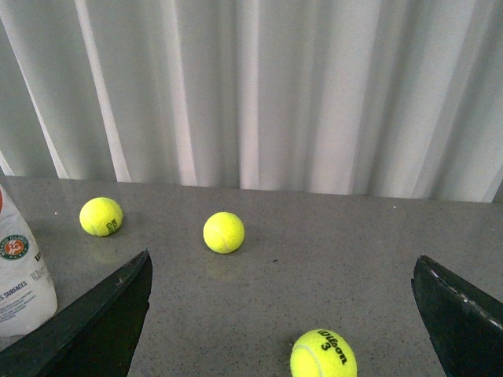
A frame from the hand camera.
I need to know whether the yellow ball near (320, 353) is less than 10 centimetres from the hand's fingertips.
No

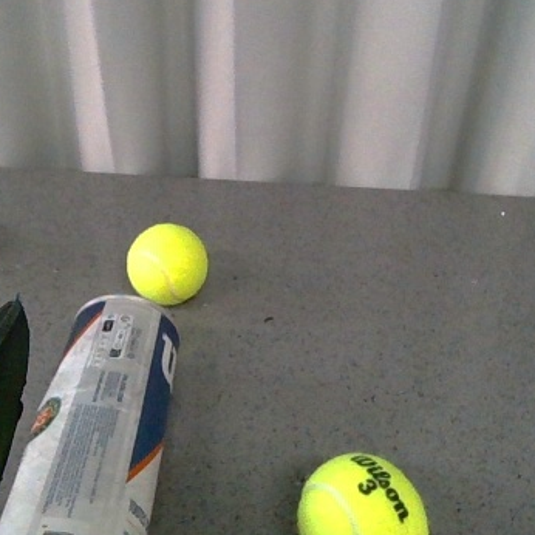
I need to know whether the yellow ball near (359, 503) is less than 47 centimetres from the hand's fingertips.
Yes

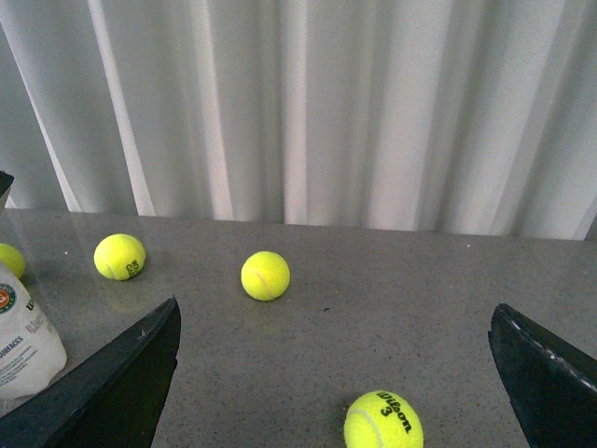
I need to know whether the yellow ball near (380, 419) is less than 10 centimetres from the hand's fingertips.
No

